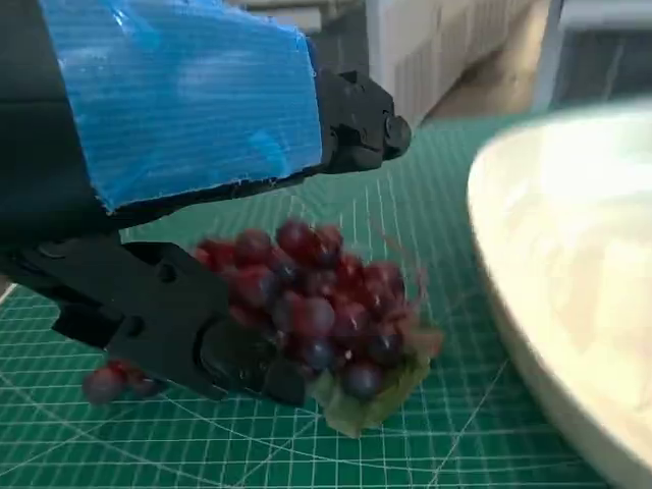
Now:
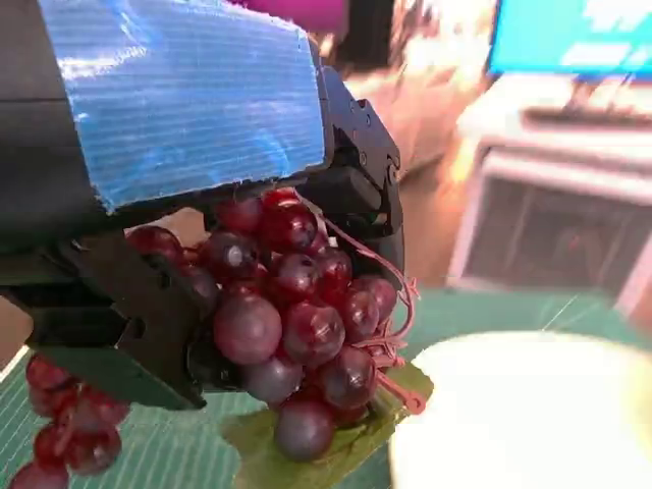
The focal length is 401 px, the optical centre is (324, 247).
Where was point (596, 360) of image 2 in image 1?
out of view
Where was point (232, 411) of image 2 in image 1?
hidden
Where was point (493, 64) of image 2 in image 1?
out of view
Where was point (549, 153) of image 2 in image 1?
out of view
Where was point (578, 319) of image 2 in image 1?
out of view
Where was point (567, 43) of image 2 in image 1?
out of view
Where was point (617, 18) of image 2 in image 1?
out of view
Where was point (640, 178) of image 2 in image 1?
out of view
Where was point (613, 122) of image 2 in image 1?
out of view
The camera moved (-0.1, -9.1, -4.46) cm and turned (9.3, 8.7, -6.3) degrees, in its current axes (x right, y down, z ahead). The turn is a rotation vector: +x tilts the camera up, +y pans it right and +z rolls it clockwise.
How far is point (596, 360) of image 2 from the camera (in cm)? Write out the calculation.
Same point in image 1: out of view, so can't triangulate
Depth by eye ≈ 30.0 cm
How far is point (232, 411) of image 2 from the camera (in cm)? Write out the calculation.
Same point in image 1: hidden, so can't triangulate
Depth by eye ≈ 30.2 cm
